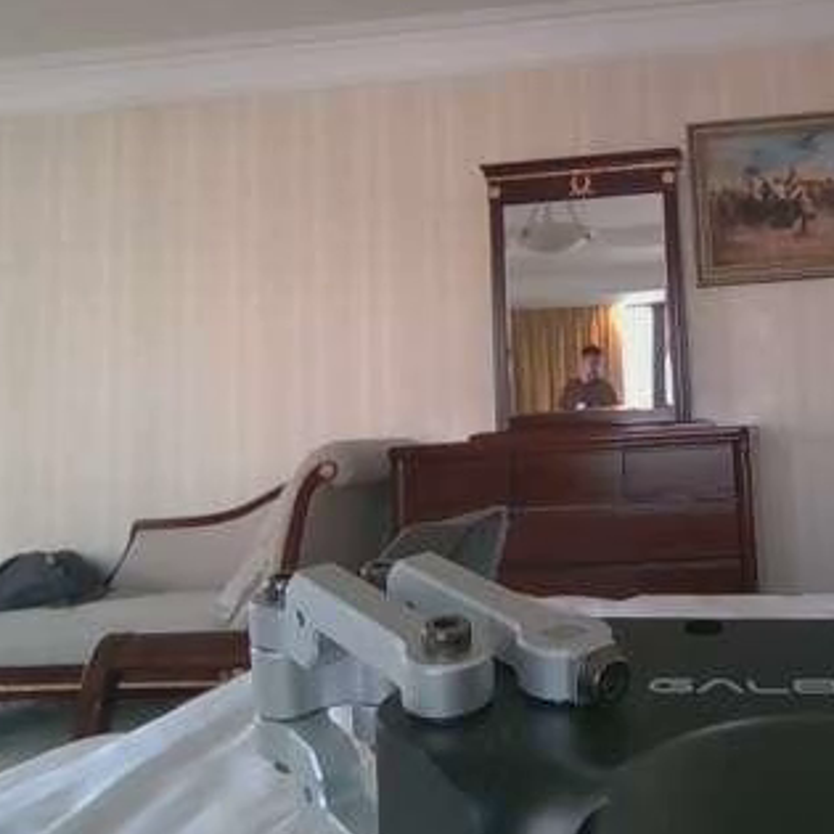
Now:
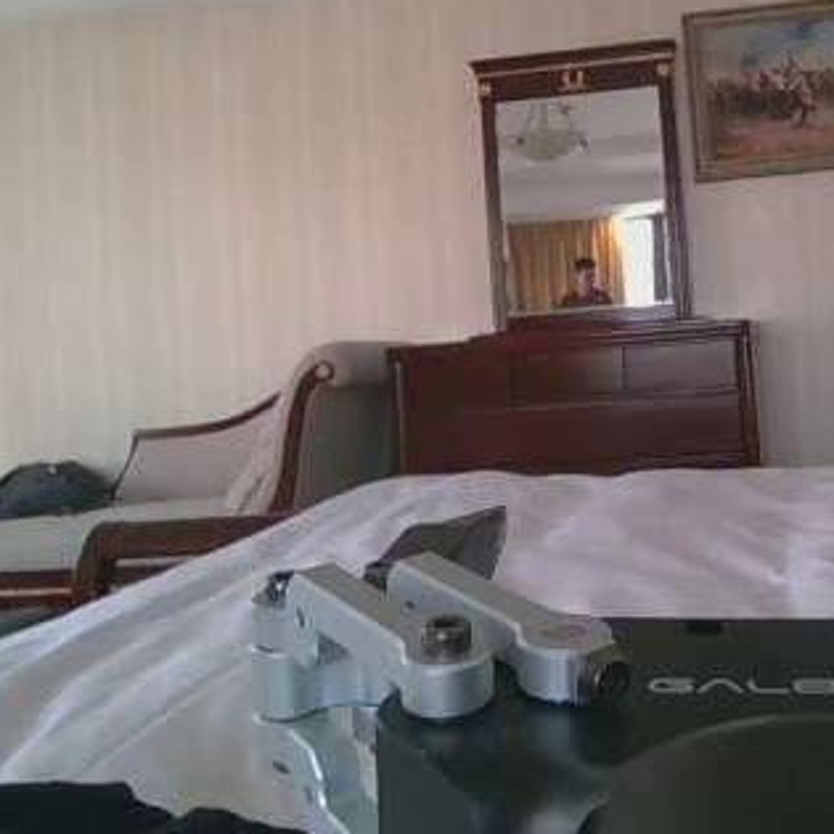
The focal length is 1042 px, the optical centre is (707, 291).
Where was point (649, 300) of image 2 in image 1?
[649, 398]
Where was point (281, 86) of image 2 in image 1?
[296, 183]
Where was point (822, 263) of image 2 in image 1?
[820, 369]
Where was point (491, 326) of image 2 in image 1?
[492, 425]
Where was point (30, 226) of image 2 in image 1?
[42, 314]
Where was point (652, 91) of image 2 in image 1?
[657, 197]
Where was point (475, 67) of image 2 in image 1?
[485, 170]
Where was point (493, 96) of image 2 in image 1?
[502, 199]
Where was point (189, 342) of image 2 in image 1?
[192, 433]
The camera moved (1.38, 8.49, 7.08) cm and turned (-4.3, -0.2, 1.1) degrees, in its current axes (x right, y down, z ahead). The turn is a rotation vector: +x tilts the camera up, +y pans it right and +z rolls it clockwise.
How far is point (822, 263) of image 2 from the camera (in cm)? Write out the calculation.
Match in image 1: (820, 369)
Lens distortion: small
Corrected for the turn = (820, 369) rotated by (4.3, 0.2, -1.1) degrees = (824, 288)
Shift in y = 288 - 263 = 25 px
Pixels from centre = 288 - 291 = -3 px
Depth = (focal length · move down - pixels from centre · move ahead) / shift = (1042 · 8.49 - (-3) · 7.08) / 25 = (8846.58 - (-21.24)) / 25 = 8867.82 / 25 = 354.7 cm
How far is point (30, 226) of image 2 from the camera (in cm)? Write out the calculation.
Match in image 1: (42, 314)
Lens distortion: too large to triangulate
Depth ≈ 382.8 cm
